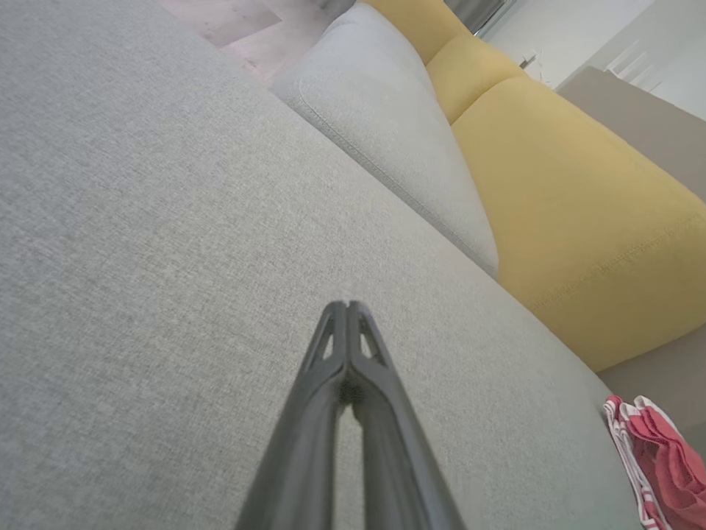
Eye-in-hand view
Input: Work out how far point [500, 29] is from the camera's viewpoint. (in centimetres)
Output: 282.0 centimetres or so.
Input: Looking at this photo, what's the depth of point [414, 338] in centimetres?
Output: That's 26.5 centimetres.
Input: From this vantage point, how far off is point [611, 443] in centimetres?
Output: About 42.4 centimetres.
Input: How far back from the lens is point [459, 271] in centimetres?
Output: I'd say 41.5 centimetres.
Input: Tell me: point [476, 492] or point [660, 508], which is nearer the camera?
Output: Point [476, 492] is closest.
